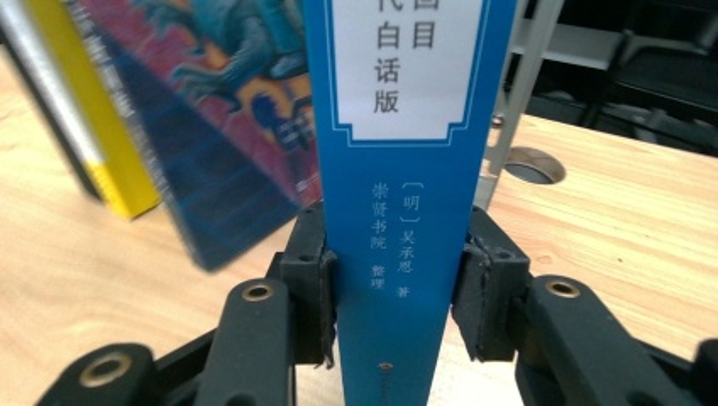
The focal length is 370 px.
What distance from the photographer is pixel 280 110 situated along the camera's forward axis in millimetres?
196

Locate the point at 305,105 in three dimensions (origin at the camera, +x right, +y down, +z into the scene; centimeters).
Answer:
(-3.0, -5.5, 20.9)

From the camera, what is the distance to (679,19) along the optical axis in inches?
54.91

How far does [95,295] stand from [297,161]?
12.0 cm

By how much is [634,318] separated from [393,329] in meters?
0.162

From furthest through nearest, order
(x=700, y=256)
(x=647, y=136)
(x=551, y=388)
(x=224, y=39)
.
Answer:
(x=647, y=136), (x=700, y=256), (x=224, y=39), (x=551, y=388)

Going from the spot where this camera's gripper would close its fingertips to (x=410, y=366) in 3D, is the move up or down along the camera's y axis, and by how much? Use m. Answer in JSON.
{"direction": "down", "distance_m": 0.035}

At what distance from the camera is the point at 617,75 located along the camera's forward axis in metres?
1.085

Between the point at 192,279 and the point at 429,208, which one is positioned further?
the point at 192,279

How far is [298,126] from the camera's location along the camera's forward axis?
0.683ft

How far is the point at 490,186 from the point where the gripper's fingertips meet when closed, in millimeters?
159

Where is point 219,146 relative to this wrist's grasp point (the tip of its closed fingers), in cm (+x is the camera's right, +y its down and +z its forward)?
(-7.4, -3.3, 6.0)

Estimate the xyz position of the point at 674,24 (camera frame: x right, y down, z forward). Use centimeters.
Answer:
(121.6, -68.7, 140.8)

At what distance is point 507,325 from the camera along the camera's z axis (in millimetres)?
73

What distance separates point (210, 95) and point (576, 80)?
6.939 ft

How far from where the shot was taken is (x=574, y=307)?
0.062 meters

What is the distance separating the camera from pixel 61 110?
16.8cm

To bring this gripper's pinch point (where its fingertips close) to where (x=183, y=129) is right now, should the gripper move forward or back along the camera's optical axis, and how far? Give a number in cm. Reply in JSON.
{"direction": "forward", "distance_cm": 4.5}

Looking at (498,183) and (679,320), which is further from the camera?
(498,183)

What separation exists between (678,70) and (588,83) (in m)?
0.757

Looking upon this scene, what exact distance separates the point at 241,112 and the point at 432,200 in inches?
5.43

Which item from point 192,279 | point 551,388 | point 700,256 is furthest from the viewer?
point 700,256

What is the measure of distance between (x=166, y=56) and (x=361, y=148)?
0.123m

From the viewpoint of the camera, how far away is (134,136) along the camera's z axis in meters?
0.151

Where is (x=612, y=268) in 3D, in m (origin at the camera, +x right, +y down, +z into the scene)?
(0.142, 0.037, 0.205)

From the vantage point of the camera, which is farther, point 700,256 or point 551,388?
point 700,256

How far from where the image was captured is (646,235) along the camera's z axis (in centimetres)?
22.6
